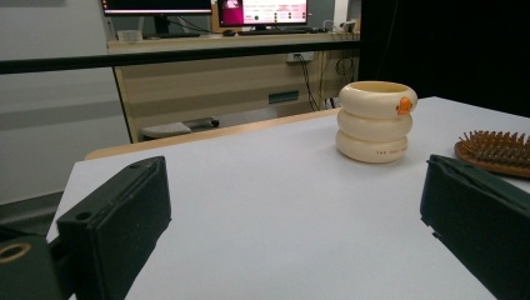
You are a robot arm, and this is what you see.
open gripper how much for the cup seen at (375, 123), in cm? approximately 9.6 centimetres
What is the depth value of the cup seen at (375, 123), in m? approximately 0.352 metres
